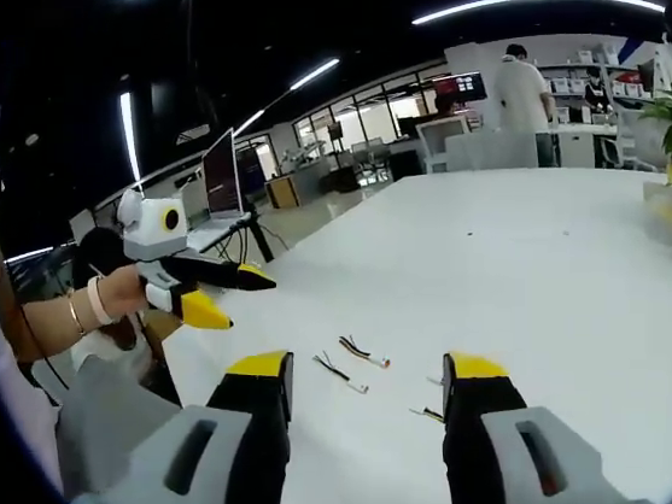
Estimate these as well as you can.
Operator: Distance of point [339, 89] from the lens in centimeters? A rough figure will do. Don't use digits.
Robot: four hundred ninety-two centimetres
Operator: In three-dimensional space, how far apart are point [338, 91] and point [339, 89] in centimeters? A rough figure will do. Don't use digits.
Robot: four centimetres
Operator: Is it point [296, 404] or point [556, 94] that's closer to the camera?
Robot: point [296, 404]
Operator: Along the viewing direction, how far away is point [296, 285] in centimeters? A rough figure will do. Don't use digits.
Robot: fifty-six centimetres
